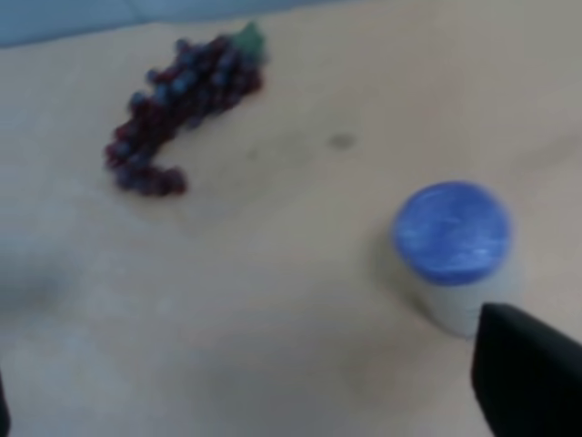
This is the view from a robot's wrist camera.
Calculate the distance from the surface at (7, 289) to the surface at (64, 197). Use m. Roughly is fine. about 0.11 metres
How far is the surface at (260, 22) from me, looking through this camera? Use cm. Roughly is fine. about 65 centimetres
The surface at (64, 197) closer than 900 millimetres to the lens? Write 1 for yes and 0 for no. 1
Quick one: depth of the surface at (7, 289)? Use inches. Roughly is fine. about 23 inches
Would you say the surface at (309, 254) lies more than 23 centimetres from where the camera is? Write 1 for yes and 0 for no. 1
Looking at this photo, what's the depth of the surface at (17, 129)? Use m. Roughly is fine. about 0.71 metres
